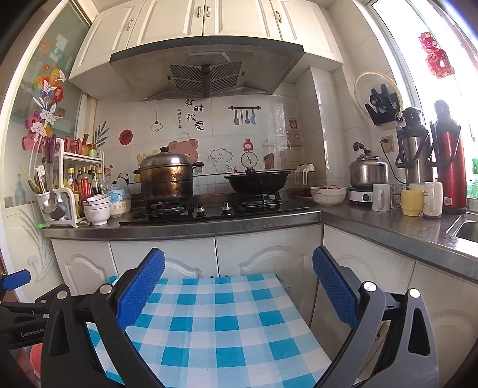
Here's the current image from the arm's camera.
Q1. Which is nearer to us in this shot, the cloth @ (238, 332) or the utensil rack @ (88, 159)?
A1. cloth

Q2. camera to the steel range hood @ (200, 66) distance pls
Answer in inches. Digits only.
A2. 27.6

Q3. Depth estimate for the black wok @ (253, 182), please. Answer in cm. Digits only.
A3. 76.9

